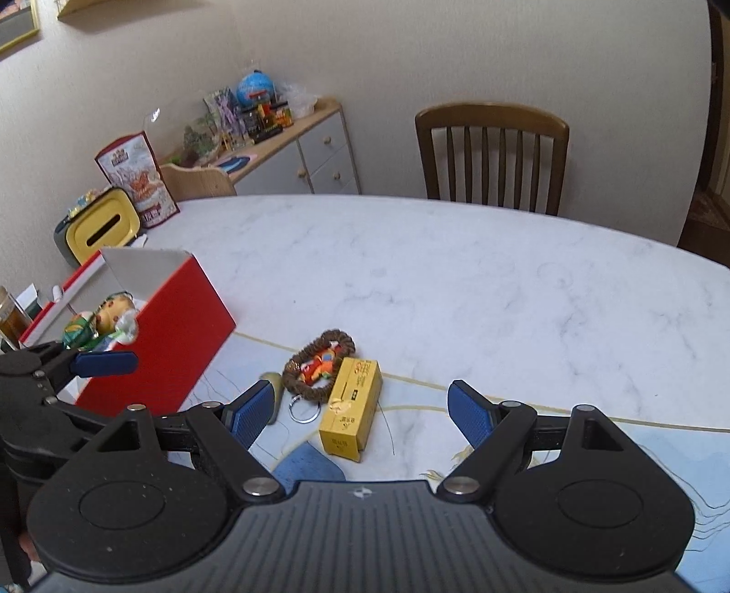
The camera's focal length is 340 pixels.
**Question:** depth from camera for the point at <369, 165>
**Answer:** roughly 46.8 in

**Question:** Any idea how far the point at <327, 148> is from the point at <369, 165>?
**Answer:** roughly 8.6 in

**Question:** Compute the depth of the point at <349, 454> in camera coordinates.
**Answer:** roughly 9.6 in

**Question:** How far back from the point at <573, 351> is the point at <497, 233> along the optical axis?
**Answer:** roughly 5.5 in

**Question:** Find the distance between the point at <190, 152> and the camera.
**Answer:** roughly 31.2 in

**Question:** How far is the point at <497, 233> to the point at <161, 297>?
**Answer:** roughly 15.7 in

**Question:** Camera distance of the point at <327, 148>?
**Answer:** roughly 40.2 in

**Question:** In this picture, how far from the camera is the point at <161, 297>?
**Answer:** roughly 11.1 in

